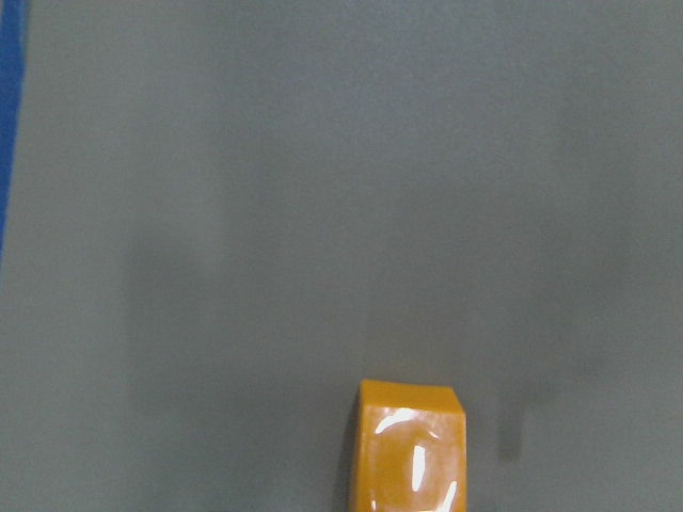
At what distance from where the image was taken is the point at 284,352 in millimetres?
166

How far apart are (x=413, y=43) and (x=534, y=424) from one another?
132 millimetres

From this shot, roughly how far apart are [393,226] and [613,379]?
91 millimetres

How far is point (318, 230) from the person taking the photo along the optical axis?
160mm

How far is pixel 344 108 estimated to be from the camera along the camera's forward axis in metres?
0.154

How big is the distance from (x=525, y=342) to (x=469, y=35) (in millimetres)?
100

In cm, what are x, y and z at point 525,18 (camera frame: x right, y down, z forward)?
(5.6, -7.2, 15.0)

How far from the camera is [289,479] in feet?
0.565

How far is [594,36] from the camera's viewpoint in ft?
0.495

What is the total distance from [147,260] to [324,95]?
78 mm

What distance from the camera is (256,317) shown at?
0.538 ft

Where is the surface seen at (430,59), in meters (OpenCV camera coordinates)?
(0.027, -0.060, 0.152)

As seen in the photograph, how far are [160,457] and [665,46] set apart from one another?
21.2 cm

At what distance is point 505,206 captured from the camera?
0.158 meters

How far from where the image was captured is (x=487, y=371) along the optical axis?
0.166 metres

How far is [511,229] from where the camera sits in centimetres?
15.9

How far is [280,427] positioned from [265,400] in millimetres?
11

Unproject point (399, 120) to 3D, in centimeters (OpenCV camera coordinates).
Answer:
(1.8, -4.2, 15.5)
